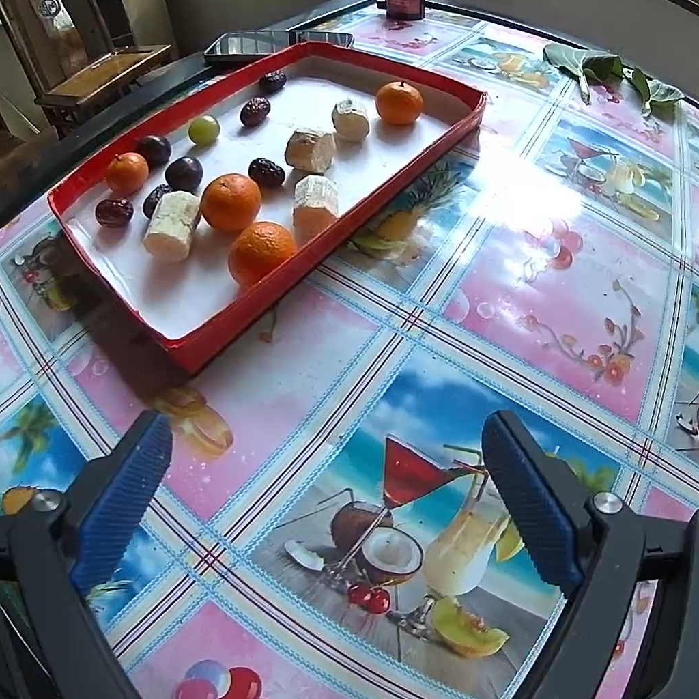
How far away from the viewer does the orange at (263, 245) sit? Approx. 20.6 cm
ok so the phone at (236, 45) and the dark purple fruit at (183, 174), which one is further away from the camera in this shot The phone
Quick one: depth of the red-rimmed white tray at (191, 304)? Approx. 22.6 cm
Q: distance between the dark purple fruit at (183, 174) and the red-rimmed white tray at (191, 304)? Approx. 9.9 cm
